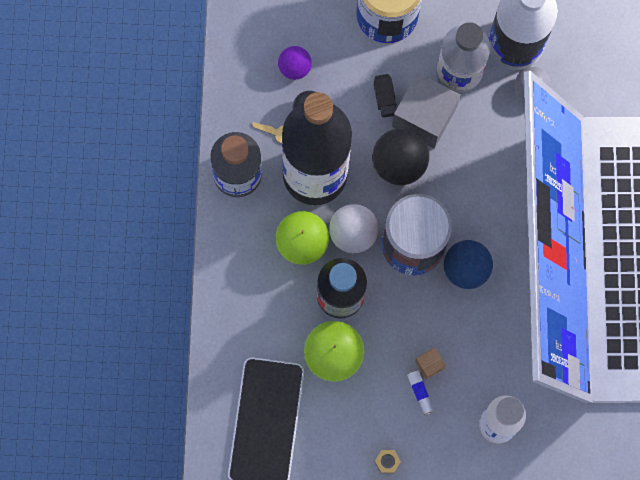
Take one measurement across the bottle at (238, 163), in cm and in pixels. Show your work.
Actual span: about 5.4 cm
Endpoints: (212, 166), (260, 162)
Apparent span = sqrt((260 - 212)^2 + (166 - 162)^2) = 48 px
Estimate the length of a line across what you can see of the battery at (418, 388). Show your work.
Actual span: about 5.0 cm
Endpoints: (412, 372), (429, 413)
Apparent span = sqrt((429 - 412)^2 + (413 - 372)^2) = 44 px
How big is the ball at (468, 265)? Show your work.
Actual span: about 5.5 cm
Endpoints: (468, 240), (468, 288)
Apparent span = 288 - 240 = 48 px
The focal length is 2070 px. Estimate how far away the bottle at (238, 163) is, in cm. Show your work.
Distance = focal length * actual span / apparent span = 2070 * 5.4 / 48 = 232.9 cm
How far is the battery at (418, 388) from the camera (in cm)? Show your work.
Distance = focal length * actual span / apparent span = 2070 * 5.0 / 44 = 235.2 cm
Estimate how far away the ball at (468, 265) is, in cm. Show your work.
Distance = focal length * actual span / apparent span = 2070 * 5.5 / 48 = 237.2 cm
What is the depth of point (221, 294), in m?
2.404
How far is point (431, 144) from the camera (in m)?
2.431
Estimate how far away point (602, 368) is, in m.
2.381
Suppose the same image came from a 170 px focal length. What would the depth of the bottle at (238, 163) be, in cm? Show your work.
Distance = focal length * actual span / apparent span = 170 * 5.4 / 48 = 19.1 cm
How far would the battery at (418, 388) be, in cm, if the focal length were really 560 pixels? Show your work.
Distance = focal length * actual span / apparent span = 560 * 5.0 / 44 = 63.6 cm
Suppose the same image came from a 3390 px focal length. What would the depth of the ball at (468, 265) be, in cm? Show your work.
Distance = focal length * actual span / apparent span = 3390 * 5.5 / 48 = 388.4 cm
